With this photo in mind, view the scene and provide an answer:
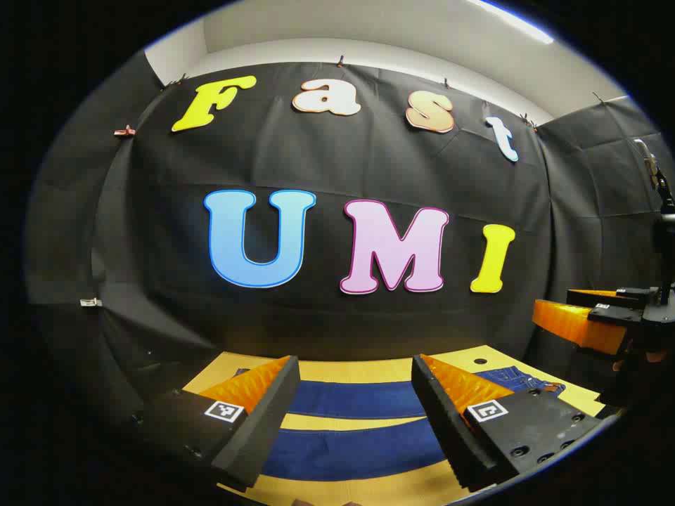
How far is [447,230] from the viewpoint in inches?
25.83

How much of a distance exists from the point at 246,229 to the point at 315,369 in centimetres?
55.2

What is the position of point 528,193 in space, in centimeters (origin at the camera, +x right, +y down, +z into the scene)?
(78.6, -29.1, 65.5)

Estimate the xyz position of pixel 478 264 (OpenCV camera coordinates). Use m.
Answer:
(0.488, 0.044, 0.671)

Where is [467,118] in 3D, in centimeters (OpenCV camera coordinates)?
(49.2, -60.7, 61.7)

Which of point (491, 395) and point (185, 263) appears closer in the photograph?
point (491, 395)

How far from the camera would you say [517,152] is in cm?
63.7

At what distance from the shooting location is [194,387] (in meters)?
0.436

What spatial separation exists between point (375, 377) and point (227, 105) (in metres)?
1.163

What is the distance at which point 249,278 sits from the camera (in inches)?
23.74

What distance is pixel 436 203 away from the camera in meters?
0.639

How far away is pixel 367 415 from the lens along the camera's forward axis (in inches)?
16.47

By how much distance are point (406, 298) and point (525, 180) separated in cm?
76.3

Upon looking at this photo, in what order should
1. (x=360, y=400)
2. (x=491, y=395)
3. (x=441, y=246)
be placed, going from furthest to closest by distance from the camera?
1. (x=441, y=246)
2. (x=360, y=400)
3. (x=491, y=395)

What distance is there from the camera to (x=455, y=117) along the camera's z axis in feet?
2.016

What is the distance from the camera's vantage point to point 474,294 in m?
0.682

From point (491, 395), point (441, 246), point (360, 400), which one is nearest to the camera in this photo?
point (491, 395)

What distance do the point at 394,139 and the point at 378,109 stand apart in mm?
148

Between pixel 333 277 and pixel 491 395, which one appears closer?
pixel 491 395

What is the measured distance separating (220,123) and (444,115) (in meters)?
0.784

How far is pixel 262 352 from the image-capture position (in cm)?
70.5

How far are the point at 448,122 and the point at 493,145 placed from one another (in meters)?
0.217

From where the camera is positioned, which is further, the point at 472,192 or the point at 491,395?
the point at 472,192
